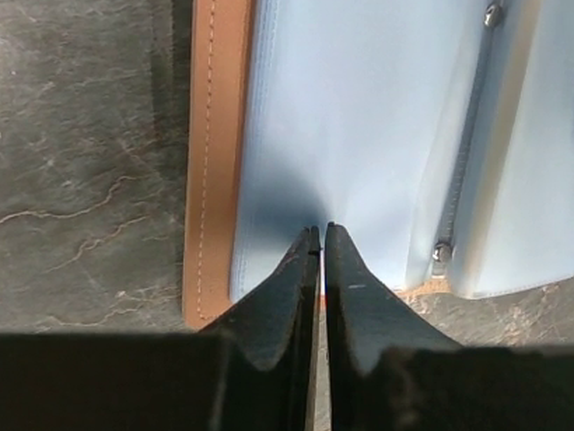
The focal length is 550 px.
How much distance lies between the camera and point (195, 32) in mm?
119

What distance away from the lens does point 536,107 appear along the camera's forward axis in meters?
0.14

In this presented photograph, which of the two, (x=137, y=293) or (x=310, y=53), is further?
(x=137, y=293)

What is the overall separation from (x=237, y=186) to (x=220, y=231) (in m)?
0.01

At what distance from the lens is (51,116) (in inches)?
4.79

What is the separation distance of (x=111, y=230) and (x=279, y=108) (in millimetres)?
51

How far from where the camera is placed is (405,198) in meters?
0.15

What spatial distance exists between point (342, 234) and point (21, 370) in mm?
109

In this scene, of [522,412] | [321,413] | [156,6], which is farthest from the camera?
[321,413]

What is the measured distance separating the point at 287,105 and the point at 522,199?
0.08m

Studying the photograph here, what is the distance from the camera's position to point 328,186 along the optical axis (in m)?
0.14

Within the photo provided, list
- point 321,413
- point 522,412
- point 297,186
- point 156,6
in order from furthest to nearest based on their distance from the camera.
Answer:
point 321,413, point 297,186, point 156,6, point 522,412

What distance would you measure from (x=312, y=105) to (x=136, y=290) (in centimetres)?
6.6

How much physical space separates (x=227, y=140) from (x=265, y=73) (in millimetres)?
19

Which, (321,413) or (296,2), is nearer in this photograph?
(296,2)

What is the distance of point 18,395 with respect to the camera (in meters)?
0.03

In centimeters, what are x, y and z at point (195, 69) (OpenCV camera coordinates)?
(-2.0, -3.3, 12.3)

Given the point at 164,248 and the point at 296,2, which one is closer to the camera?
the point at 296,2

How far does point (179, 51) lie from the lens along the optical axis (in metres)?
0.12

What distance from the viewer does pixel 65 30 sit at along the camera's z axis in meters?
0.12

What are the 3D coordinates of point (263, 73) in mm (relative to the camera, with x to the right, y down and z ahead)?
(-5, -33, 125)

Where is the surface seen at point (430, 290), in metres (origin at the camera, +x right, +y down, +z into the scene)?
(0.046, 0.024, 0.175)

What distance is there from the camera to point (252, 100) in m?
0.13
